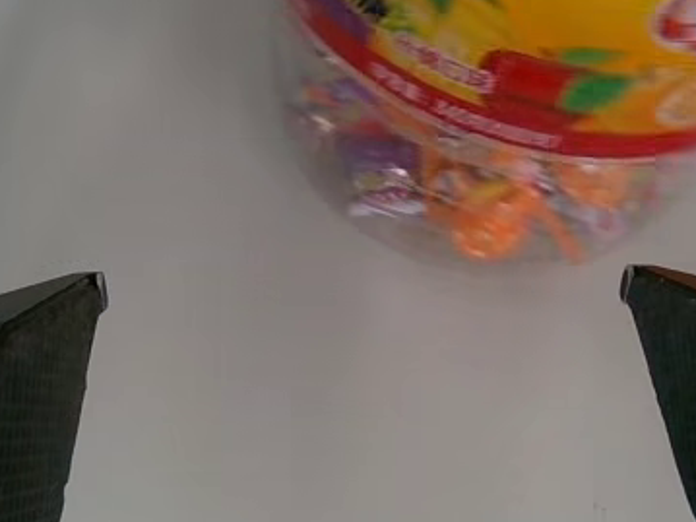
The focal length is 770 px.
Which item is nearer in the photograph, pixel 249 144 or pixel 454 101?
pixel 454 101

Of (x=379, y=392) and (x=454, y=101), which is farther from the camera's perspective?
(x=379, y=392)

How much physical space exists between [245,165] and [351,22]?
11.0 cm

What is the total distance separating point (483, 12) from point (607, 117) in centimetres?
3.7

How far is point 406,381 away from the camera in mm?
227

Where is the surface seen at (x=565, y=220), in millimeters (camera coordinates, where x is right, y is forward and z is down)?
(67, 242, -13)

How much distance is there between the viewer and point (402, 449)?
0.722 ft

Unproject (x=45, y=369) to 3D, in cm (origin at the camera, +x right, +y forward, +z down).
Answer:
(-3.3, 8.3, 1.2)

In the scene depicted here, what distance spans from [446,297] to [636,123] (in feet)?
0.321

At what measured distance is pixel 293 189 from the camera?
24.8cm

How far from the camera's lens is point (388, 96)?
0.164 meters

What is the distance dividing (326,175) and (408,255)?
0.037 meters

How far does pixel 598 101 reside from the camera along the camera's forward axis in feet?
0.477

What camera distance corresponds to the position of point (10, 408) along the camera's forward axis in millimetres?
73

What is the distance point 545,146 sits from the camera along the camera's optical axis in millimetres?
162

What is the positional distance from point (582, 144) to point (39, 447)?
121 millimetres

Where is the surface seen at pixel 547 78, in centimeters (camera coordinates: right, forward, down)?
(3.7, 14.1, -3.4)

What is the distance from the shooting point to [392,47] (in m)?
0.147

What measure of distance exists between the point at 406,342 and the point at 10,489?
0.549 feet

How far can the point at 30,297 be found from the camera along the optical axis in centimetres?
8.7
